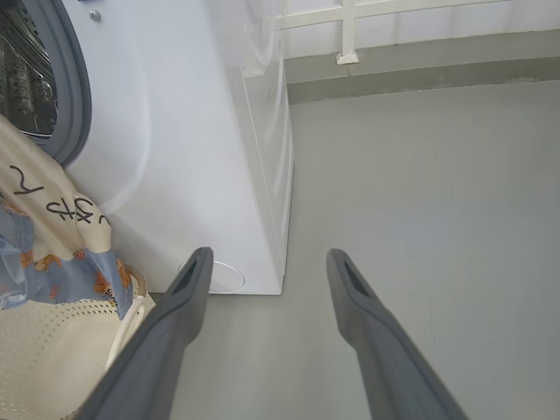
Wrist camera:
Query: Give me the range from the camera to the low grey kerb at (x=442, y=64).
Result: 0.860 m
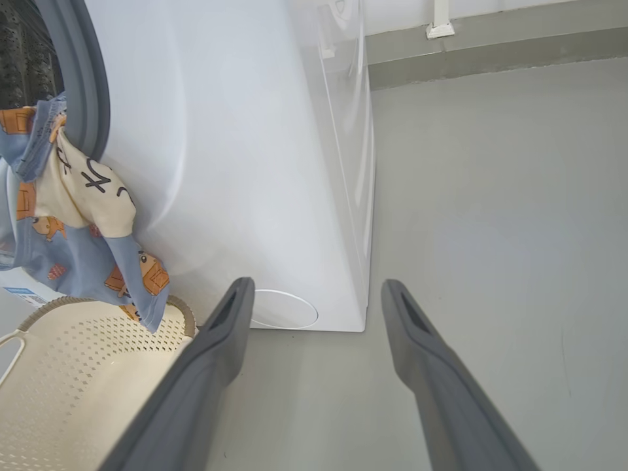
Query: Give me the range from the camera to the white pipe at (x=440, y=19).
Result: 0.832 m
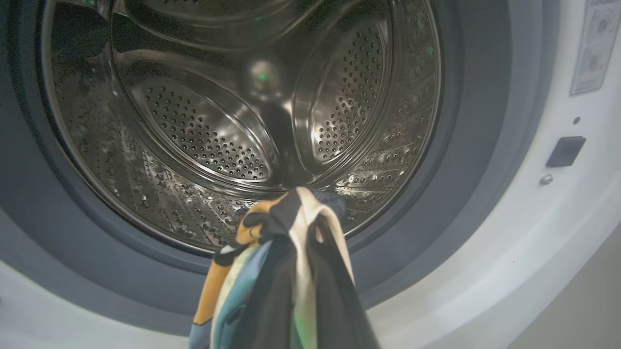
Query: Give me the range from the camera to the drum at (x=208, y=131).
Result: 0.464 m
